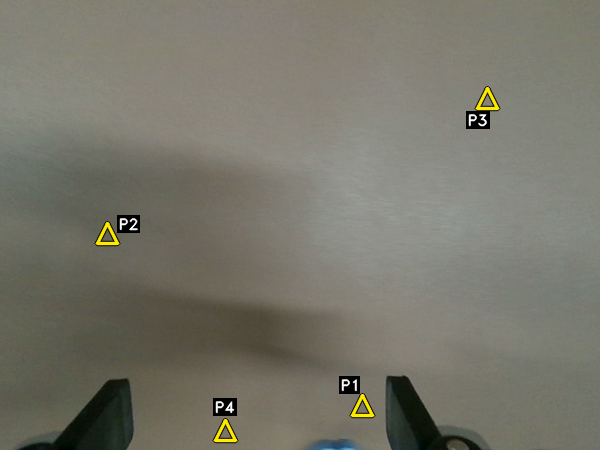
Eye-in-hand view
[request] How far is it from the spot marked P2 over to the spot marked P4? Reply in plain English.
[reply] approx 11.7 cm
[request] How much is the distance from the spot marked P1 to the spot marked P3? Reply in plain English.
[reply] Estimated: 17.1 cm.
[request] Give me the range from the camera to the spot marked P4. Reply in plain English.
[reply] Estimated at 22.1 cm.
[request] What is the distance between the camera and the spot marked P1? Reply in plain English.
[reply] Close to 22.7 cm.
